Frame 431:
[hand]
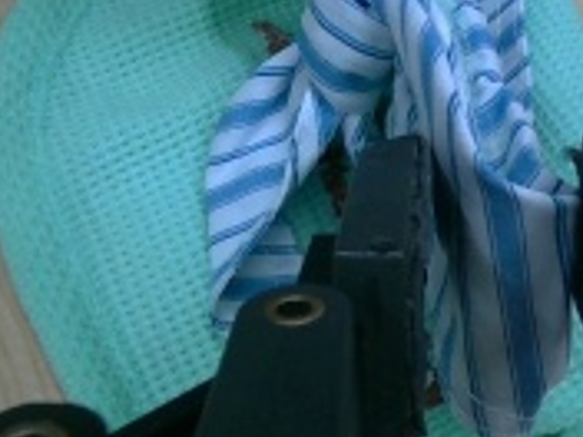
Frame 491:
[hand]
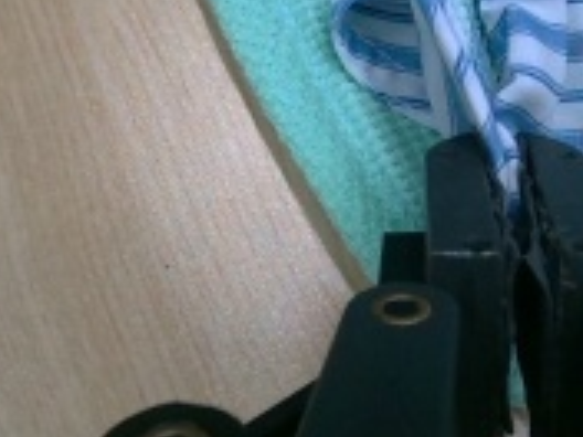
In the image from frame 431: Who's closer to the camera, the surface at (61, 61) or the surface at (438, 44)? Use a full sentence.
Depth-wise, of the surface at (61, 61) and the surface at (438, 44), the nearer is the surface at (438, 44).
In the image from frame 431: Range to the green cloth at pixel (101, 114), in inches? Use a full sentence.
In camera coordinates, the green cloth at pixel (101, 114) has a depth of 6.4 inches.
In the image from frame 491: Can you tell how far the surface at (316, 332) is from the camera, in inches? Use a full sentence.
Relative to the camera, the surface at (316, 332) sits at a depth of 4.3 inches.
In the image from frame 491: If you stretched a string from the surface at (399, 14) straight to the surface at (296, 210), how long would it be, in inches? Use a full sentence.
The Euclidean distance from the surface at (399, 14) to the surface at (296, 210) measures 1.3 inches.
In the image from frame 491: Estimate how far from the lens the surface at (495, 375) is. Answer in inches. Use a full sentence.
From the lens, the surface at (495, 375) is about 3.0 inches away.
